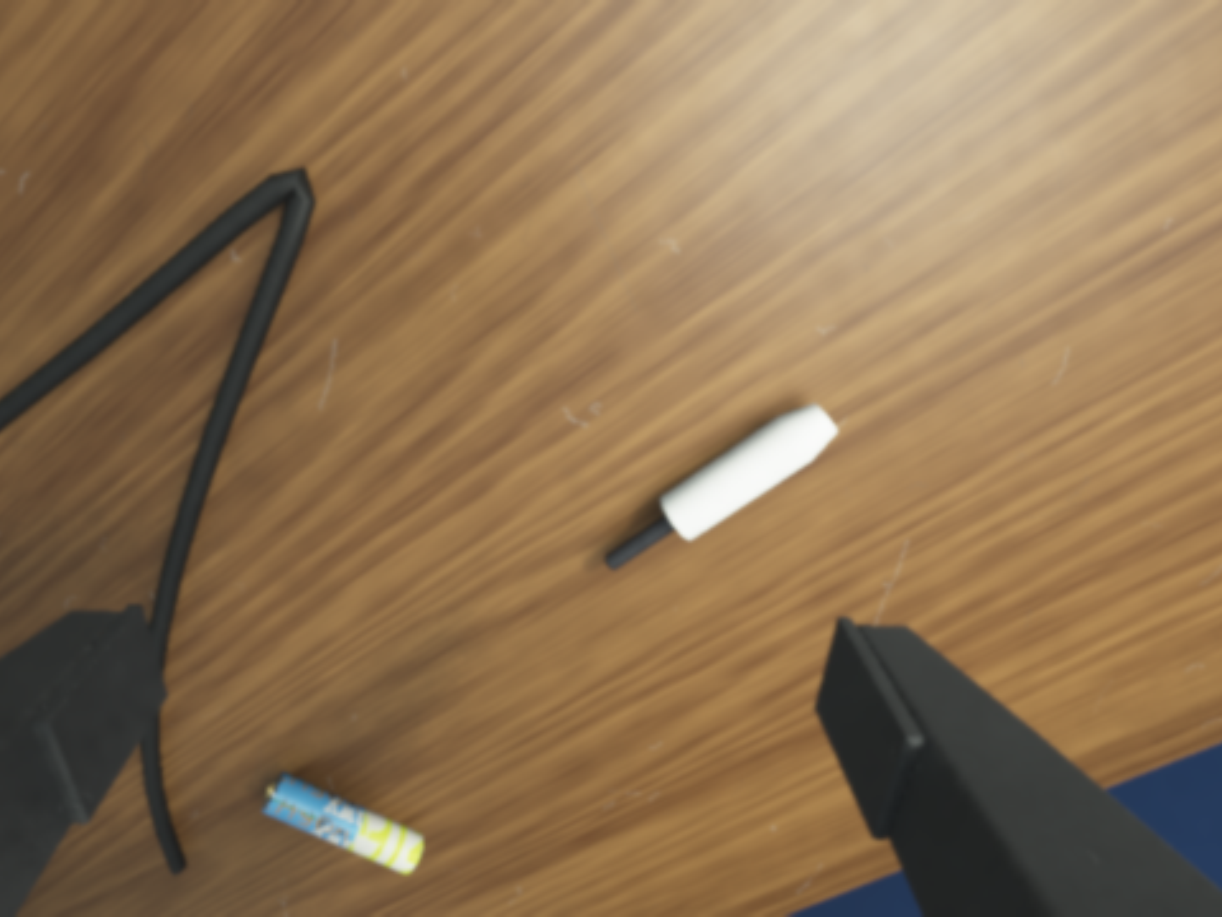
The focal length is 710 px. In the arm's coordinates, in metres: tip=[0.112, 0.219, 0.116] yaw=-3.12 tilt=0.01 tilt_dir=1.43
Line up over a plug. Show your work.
Plug: pixel (734, 480)
Going straight down, the gripper lands at: (514, 400)
Error right in the picture: about 0.044 m
Error up in the picture: about -0.012 m
Picture right, in the arm's axes = (cos(yaw), sin(yaw)) = (cos(-3.12), sin(-3.12)) = (-1.000, -0.022)
Picture up, in the arm's axes = (-sin(yaw), cos(yaw)) = (0.022, -1.000)
Move = error right * picture right + error up * picture up = 0.044 * (-1.000, -0.022) + (-0.012) * (0.022, -1.000) = (-0.044, 0.011) m
Target = tip + move = (0.112, 0.219) + (-0.044, 0.011) = (0.068, 0.230) m
Length of the move = sqrt((-0.044)^2 + 0.011^2) = 0.045 m
Already lined up (within 0.02 m)? 0.045 >= 0.02, so no
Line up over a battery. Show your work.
Battery: pixel (342, 821)
Going straight down, the gripper lands at: (514, 400)
Error right in the picture: about -0.046 m
Error up in the picture: about -0.118 m
Picture right, in the arm's axes = (cos(yaw), sin(yaw)) = (cos(-3.12), sin(-3.12)) = (-1.000, -0.022)
Picture up, in the arm's axes = (-sin(yaw), cos(yaw)) = (0.022, -1.000)
Move = error right * picture right + error up * picture up = -0.046 * (-1.000, -0.022) + (-0.118) * (0.022, -1.000) = (0.043, 0.119) m
Target = tip + move = (0.112, 0.219) + (0.043, 0.119) = (0.155, 0.338) m
Length of the move = sqrt(0.043^2 + 0.119^2) = 0.127 m
Already lined up (within 0.02 m)? 0.127 >= 0.02, so no
